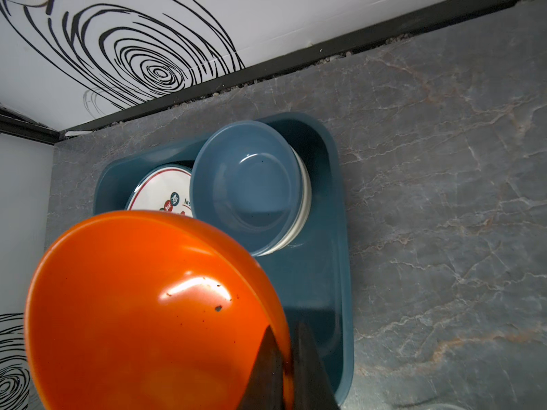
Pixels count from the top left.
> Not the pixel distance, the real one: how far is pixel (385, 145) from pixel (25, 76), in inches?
24.3 inches
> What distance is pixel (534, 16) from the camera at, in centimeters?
19.1 centimeters
